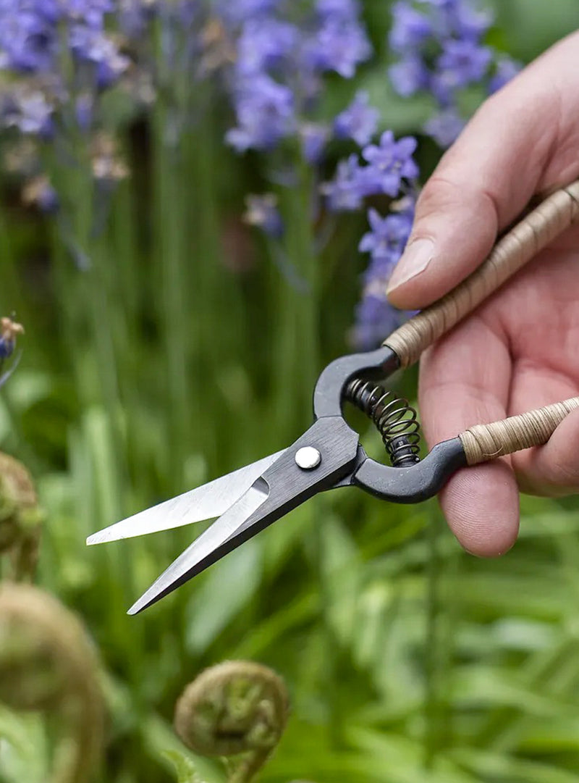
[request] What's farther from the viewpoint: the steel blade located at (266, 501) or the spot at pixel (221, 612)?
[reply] The spot at pixel (221, 612), it's more distant.
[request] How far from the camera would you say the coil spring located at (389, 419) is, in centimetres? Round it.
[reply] The camera is 28 cm from the coil spring located at (389, 419).
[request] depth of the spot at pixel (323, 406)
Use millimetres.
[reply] Approximately 283 mm.
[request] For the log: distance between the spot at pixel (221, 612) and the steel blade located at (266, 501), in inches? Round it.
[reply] approx 6 in
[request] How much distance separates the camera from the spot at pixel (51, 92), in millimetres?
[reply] The depth is 343 mm.
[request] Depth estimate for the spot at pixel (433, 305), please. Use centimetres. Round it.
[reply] Maybe 30 cm.
